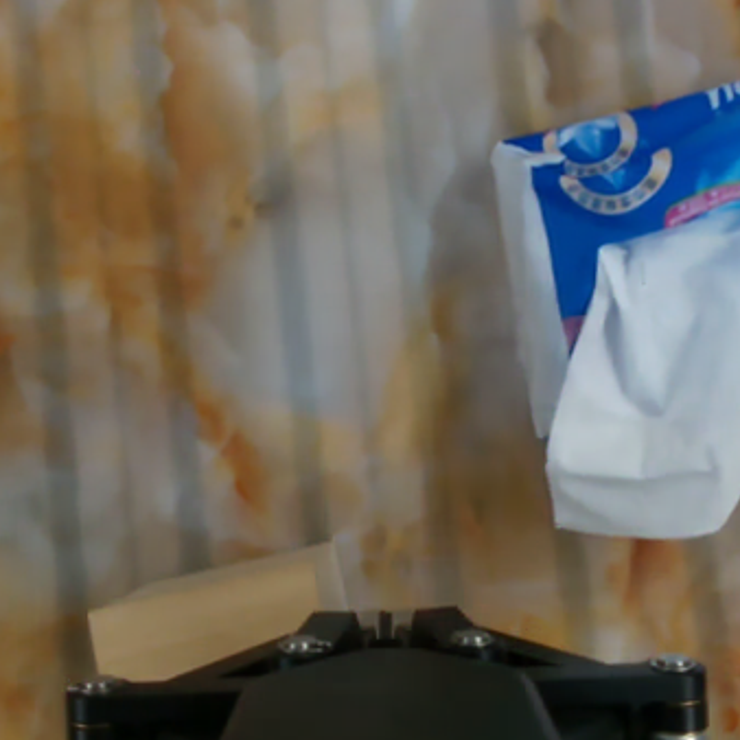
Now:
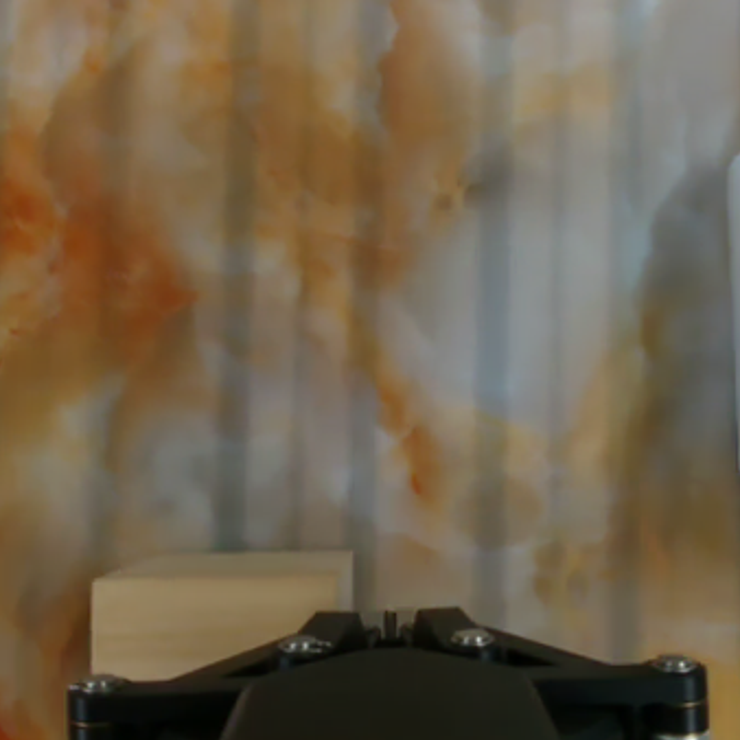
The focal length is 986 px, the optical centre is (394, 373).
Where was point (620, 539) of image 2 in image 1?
[436, 516]
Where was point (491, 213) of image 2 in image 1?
[282, 227]
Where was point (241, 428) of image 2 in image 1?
[70, 459]
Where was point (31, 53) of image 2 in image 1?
out of view
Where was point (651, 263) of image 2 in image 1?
[434, 254]
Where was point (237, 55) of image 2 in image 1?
[26, 110]
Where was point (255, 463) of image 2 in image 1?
[86, 490]
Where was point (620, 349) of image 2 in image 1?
[416, 338]
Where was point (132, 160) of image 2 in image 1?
out of view
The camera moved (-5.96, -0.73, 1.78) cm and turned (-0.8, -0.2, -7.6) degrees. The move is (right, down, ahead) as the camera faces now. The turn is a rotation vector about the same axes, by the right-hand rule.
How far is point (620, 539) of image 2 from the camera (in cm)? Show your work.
Match in image 1: (436, 516)
Lens distortion: small
Corrected for the turn = (436, 516) rotated by (0.8, 0.2, 7.6) degrees = (421, 507)
Parallax in x = 421 - 620 = -199 px
Pixels from centre = 421 - 394 = 27 px
Depth = (focal length · move right - pixels from centre · move ahead) / parallax = (986 · (-5.96) - 27 · 1.78) / (-199) = (-5876.56 - 48.06) / (-199) = -5924.62 / (-199) = 29.8 cm
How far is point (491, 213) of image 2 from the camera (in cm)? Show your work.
Match in image 1: (282, 227)
Lens distortion: small
Corrected for the turn = (282, 227) rotated by (0.8, 0.2, 7.6) degrees = (306, 200)
Parallax in x = 306 - 491 = -185 px
Pixels from centre = 306 - 394 = -88 px
Depth = (focal length · move right - pixels from centre · move ahead) / parallax = (986 · (-5.96) - (-88) · 1.78) / (-185) = (-5876.56 - (-156.64)) / (-185) = -5719.92 / (-185) = 30.9 cm
